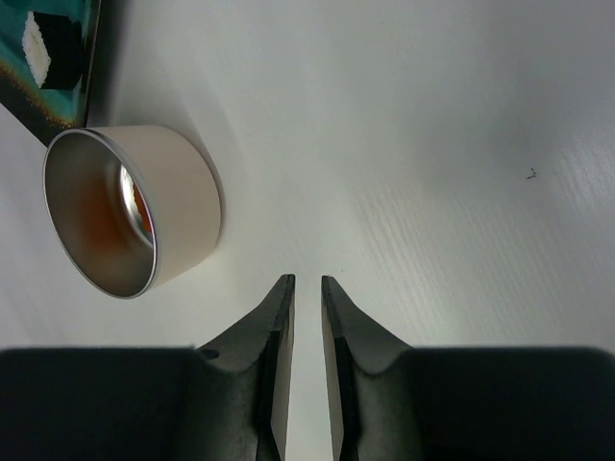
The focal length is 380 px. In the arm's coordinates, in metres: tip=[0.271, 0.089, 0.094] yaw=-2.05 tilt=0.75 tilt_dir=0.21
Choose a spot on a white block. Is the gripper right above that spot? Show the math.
White block: pixel (38, 46)
Where the gripper would land: (382, 228)
Offset right in the image ≈ -0.240 m
Offset up in the image ≈ 0.111 m
Image right, in the arm's axes = (cos(yaw), sin(yaw)) = (cos(-2.05), sin(-2.05)) = (-0.461, -0.887)
Image up, in the arm's axes = (-sin(yaw), cos(yaw)) = (0.887, -0.461)
Move = offset right × image right + offset up × image up = -0.240 × (-0.461, -0.887) + 0.111 × (0.887, -0.461) = (0.209, 0.162) m
Target = tip + move = (0.271, 0.089) + (0.209, 0.162) = (0.480, 0.251) m
Length of the move = √(0.209² + 0.162²) = 0.264 m
Lined up (within 0.02 m)? 0.264 ≥ 0.02, so no
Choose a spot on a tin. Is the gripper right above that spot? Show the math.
Tin: pixel (130, 212)
Where the gripper would land: (382, 228)
Offset right in the image ≈ -0.220 m
Offset up in the image ≈ -0.015 m (measured in the arm's xy plane; from this camera angle, the point appears above the landing spot)
Image right, in the arm's axes = (cos(yaw), sin(yaw)) = (cos(-2.05), sin(-2.05)) = (-0.461, -0.887)
Image up, in the arm's axes = (-sin(yaw), cos(yaw)) = (0.887, -0.461)
Move = offset right × image right + offset up × image up = -0.220 × (-0.461, -0.887) + (-0.015) × (0.887, -0.461) = (0.088, 0.202) m
Target = tip + move = (0.271, 0.089) + (0.088, 0.202) = (0.359, 0.291) m
Length of the move = √(0.088² + 0.202²) = 0.220 m
Lined up (within 0.02 m)? 0.220 ≥ 0.02, so no
